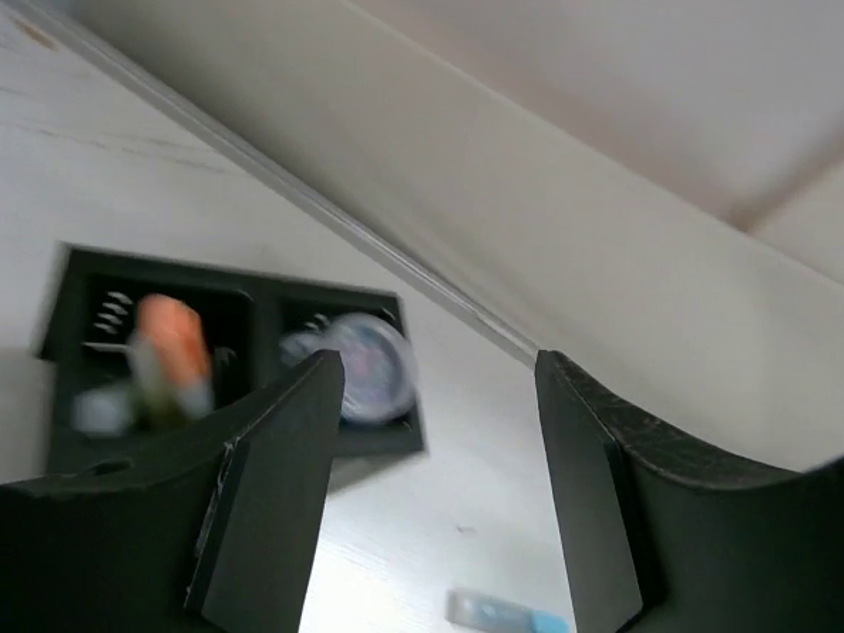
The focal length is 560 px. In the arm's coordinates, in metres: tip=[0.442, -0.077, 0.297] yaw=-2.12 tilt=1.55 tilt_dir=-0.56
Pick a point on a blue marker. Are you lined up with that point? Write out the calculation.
Blue marker: at (473, 610)
Where the gripper would land if lowered straight down: (151, 557)
Gap right in the picture ≈ 0.239 m
Gap up in the picture ≈ -0.007 m
Picture right, in the arm's axes = (cos(yaw), sin(yaw)) = (cos(-2.12), sin(-2.12)) = (-0.522, -0.853)
Picture up, in the arm's axes = (-sin(yaw), cos(yaw)) = (0.853, -0.522)
Move = gap right * picture right + gap up * picture up = 0.239 * (-0.522, -0.853) + (-0.007) * (0.853, -0.522) = (-0.131, -0.200) m
Goal = tip + move = (0.442, -0.077) + (-0.131, -0.200) = (0.311, -0.277) m
Length of the move = sqrt((-0.131)^2 + (-0.200)^2) = 0.239 m
Lined up (within 0.02 m)? 0.239 >= 0.02, so no
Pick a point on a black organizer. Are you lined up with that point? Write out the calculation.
Black organizer: at (248, 309)
Where the gripper would land if lowered straight down: (151, 557)
Gap right in the picture ≈ -0.015 m, after correcting for the viewing angle (in raw pixels, the point is right of the landing spot)
Gap up in the picture ≈ 0.099 m
Picture right, in the arm's axes = (cos(yaw), sin(yaw)) = (cos(-2.12), sin(-2.12)) = (-0.522, -0.853)
Picture up, in the arm's axes = (-sin(yaw), cos(yaw)) = (0.853, -0.522)
Move = gap right * picture right + gap up * picture up = -0.015 * (-0.522, -0.853) + 0.099 * (0.853, -0.522) = (0.092, -0.039) m
Goal = tip + move = (0.442, -0.077) + (0.092, -0.039) = (0.534, -0.116) m
Length of the move = sqrt(0.092^2 + (-0.039)^2) = 0.100 m
Lined up (within 0.02 m)? 0.100 >= 0.02, so no
